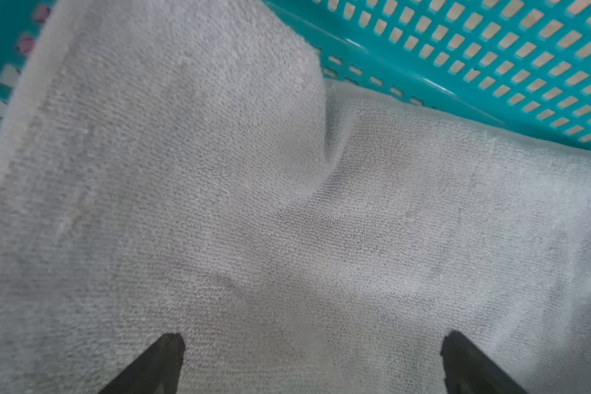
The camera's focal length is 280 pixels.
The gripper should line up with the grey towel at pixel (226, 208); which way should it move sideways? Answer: left
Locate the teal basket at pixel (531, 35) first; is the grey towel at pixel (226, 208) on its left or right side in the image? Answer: left
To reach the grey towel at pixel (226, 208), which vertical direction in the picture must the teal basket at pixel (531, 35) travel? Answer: down
